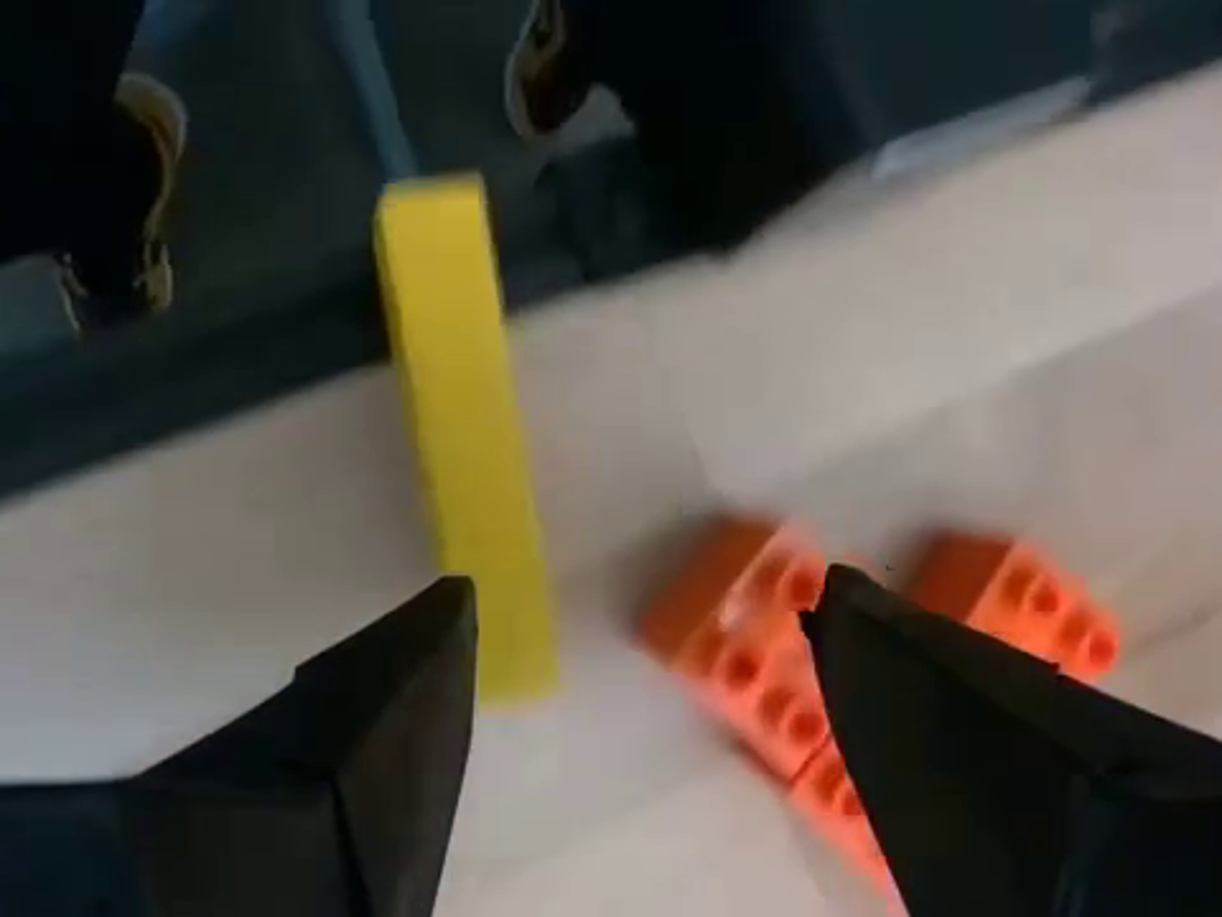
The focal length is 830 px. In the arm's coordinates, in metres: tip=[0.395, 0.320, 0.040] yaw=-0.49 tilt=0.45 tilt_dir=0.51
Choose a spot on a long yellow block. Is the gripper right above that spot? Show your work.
Long yellow block: pixel (434, 240)
Spot straight below the gripper: (570, 572)
Error right in the image: about -0.026 m
Error up in the image: about 0.049 m
Image right, in the arm's axes = (cos(yaw), sin(yaw)) = (cos(-0.49), sin(-0.49)) = (0.882, -0.471)
Image up, in the arm's axes = (-sin(yaw), cos(yaw)) = (0.471, 0.882)
Move = error right * image right + error up * image up = -0.026 * (0.882, -0.471) + 0.049 * (0.471, 0.882) = (0.000, 0.055) m
Goal = tip + move = (0.395, 0.320) + (0.000, 0.055) = (0.395, 0.375) m
Distance to move = sqrt(0.000^2 + 0.055^2) = 0.055 m
Lined up (within 0.02 m)? 0.055 >= 0.02, so no
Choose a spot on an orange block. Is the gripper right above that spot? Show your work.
Orange block: pixel (986, 584)
Spot straight below the gripper: (570, 572)
Error right in the image: about 0.073 m
Error up in the image: about -0.002 m
Image right, in the arm's axes = (cos(yaw), sin(yaw)) = (cos(-0.49), sin(-0.49)) = (0.882, -0.471)
Image up, in the arm's axes = (-sin(yaw), cos(yaw)) = (0.471, 0.882)
Move = error right * image right + error up * image up = 0.073 * (0.882, -0.471) + (-0.002) * (0.471, 0.882) = (0.063, -0.036) m
Goal = tip + move = (0.395, 0.320) + (0.063, -0.036) = (0.458, 0.284) m
Distance to move = sqrt(0.063^2 + (-0.036)^2) = 0.073 m
Lined up (within 0.02 m)? 0.073 >= 0.02, so no
